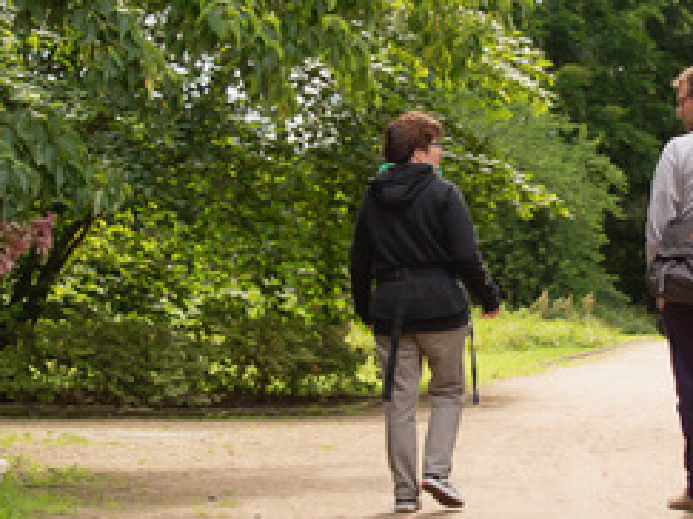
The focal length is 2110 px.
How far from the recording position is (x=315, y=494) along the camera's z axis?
8.67 m

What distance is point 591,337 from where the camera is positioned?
3320cm

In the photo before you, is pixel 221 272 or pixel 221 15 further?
pixel 221 272

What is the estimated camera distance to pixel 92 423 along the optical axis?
13755 millimetres

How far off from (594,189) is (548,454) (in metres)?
16.9

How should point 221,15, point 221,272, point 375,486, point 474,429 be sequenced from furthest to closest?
1. point 221,272
2. point 474,429
3. point 375,486
4. point 221,15

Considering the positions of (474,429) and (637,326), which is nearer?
(474,429)

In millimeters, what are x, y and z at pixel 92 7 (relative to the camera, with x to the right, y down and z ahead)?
(-899, -903, 7667)

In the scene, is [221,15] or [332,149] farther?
[332,149]

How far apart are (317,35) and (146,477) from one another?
2.32 meters

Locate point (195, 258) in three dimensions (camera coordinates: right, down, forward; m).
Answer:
(-1.07, -0.01, 15.31)

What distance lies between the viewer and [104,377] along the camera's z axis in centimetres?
1485

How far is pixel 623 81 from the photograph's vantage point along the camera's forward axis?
36046 mm

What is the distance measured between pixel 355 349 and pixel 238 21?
820 cm

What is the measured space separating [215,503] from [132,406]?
6.37 meters

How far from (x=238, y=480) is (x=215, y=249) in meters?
5.75

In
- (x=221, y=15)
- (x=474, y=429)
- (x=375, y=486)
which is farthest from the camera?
(x=474, y=429)

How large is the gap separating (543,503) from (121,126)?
6862mm

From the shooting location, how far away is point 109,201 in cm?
784

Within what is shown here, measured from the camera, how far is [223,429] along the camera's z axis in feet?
43.2

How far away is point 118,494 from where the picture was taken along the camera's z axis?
8.80m

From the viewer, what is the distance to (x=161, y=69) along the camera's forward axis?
7.71m

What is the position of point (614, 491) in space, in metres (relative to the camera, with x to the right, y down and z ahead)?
(1.12, 0.96, 8.69)
